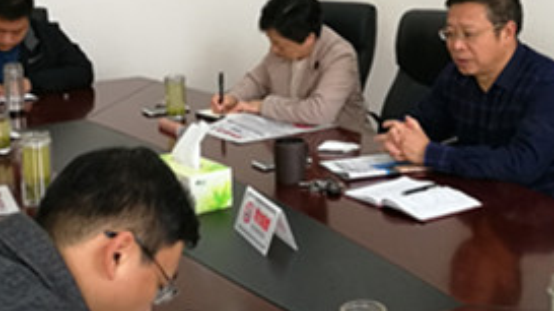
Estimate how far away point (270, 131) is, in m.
3.383
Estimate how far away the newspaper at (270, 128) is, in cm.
338.8
